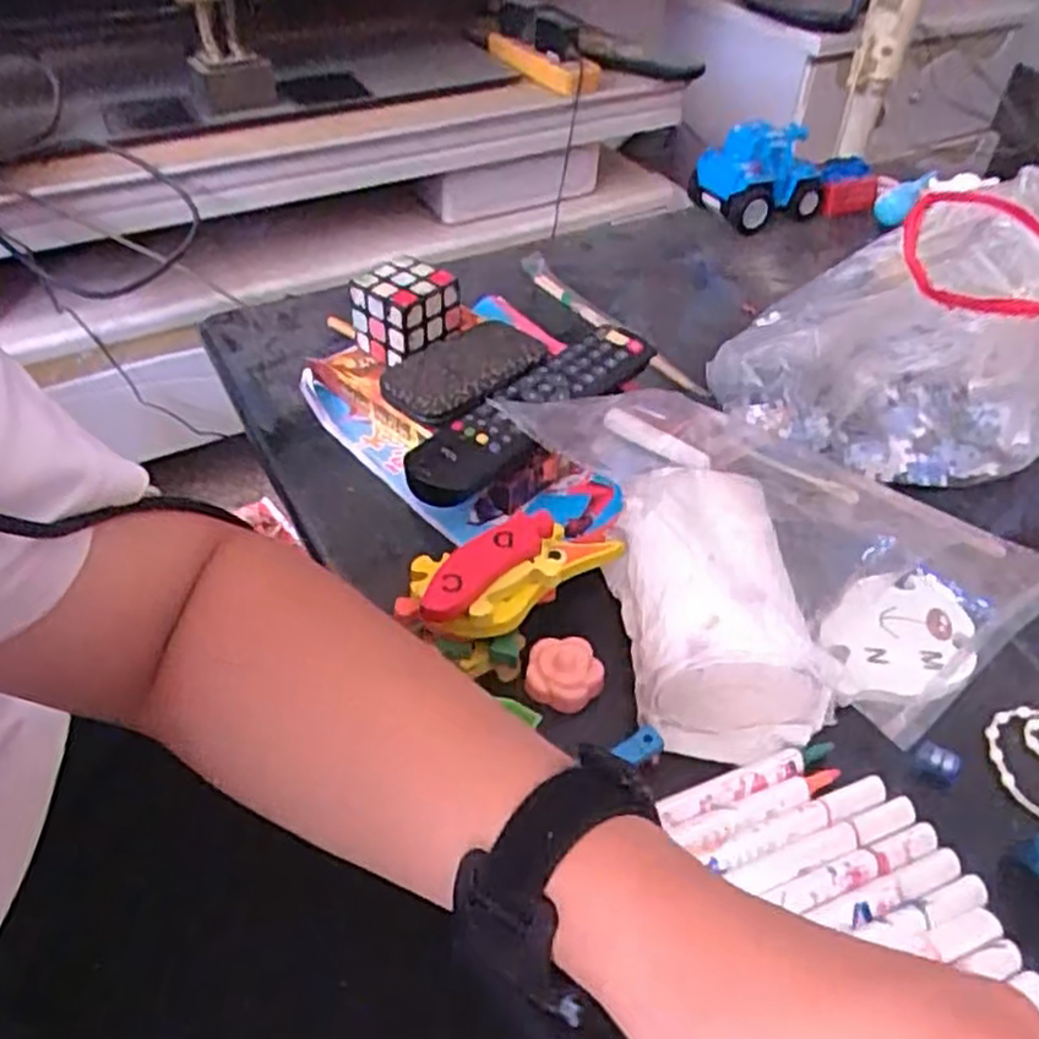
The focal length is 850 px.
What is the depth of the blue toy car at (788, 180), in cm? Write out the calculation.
Opposite edges: (691, 172), (869, 172)
Physical size parallel to the image plane ≈ 16.8 cm
Size in pixels = 869 - 691 = 178 px
Distance = focal length · physical size / size in pixels = 850 · 16.8 / 178 = 80.2 cm
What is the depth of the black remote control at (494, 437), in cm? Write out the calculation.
Opposite edges: (412, 493), (648, 343)
Physical size parallel to the image plane ≈ 16.5 cm
Size in pixels = √((648 - 412)² + (493 - 343)²) = 280 px
Distance = focal length · physical size / size in pixels = 850 · 16.5 / 280 = 50.1 cm
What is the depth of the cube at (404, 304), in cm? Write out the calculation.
Opposite edges: (350, 308), (460, 308)
Physical size parallel to the image plane ≈ 7.3 cm
Size in pixels = 460 - 350 = 110 px
Distance = focal length · physical size / size in pixels = 850 · 7.3 / 110 = 56.4 cm
